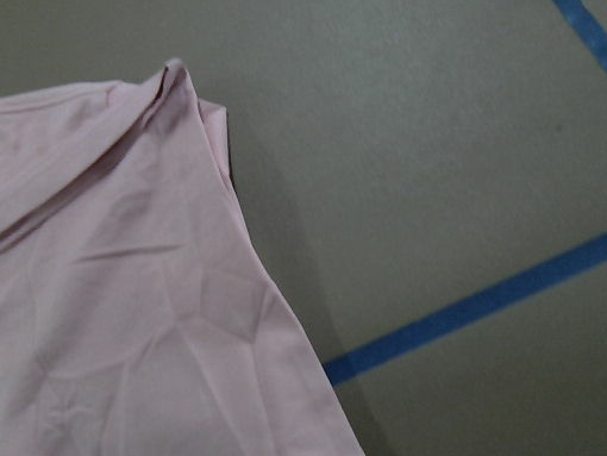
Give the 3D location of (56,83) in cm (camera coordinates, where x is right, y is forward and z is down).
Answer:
(-13.4, 29.9, -7.8)

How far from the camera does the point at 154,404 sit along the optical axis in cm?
23.0

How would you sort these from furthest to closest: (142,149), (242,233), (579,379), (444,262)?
(142,149) → (242,233) → (444,262) → (579,379)

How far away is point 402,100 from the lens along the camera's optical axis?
249 millimetres

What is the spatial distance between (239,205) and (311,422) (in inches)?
3.95

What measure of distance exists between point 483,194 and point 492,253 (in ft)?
0.082

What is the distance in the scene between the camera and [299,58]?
0.879 ft

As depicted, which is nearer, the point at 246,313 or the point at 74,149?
the point at 246,313

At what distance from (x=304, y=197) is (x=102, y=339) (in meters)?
0.110

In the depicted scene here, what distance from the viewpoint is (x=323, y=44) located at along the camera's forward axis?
0.876ft

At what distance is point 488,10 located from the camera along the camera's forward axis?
0.252 meters

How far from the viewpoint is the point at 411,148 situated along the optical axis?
241mm

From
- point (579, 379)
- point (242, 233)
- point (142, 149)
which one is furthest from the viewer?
point (142, 149)

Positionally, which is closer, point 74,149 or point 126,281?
point 126,281

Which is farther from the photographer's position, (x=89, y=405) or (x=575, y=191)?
(x=89, y=405)

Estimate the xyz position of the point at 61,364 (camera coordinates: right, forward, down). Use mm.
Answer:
(-109, 249, 62)

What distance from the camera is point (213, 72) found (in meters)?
0.277

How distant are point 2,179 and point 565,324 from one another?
27.6cm

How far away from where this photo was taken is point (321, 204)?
244 millimetres

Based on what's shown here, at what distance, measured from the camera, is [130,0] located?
304mm

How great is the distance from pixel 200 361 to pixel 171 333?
0.062ft

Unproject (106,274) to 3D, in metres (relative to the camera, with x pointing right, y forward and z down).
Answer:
(-0.091, 0.255, 0.022)

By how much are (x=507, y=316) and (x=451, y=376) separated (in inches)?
1.26
